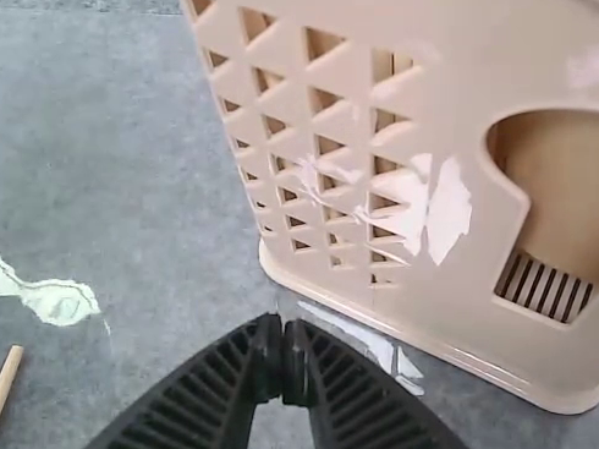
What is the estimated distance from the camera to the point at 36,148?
0.28 meters

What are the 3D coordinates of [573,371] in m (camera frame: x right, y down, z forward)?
(0.085, 0.046, 0.166)

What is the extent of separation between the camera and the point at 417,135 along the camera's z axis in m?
0.12

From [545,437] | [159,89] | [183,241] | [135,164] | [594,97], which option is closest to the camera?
[594,97]

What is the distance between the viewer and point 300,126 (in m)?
0.14

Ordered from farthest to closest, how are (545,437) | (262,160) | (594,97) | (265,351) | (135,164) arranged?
1. (135,164)
2. (545,437)
3. (262,160)
4. (265,351)
5. (594,97)

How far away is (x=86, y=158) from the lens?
276 mm

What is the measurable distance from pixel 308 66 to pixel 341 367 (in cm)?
6.4

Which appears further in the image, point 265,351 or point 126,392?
point 126,392

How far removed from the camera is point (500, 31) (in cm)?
8.8

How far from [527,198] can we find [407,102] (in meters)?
0.03

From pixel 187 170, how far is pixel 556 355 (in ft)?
0.59

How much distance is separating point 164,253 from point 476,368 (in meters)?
0.14

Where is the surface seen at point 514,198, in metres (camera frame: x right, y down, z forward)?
(0.046, -0.006, 0.118)

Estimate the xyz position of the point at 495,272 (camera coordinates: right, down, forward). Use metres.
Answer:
(0.052, 0.013, 0.144)

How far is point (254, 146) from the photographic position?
15.8 cm

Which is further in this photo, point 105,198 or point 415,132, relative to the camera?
point 105,198

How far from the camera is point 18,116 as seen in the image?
0.974 feet

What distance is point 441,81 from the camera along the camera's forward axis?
0.338 ft

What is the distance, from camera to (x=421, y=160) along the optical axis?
124 mm

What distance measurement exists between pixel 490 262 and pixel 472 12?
7.2 centimetres

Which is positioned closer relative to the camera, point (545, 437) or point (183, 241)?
point (545, 437)

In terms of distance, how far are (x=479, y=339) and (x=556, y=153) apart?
0.09 meters
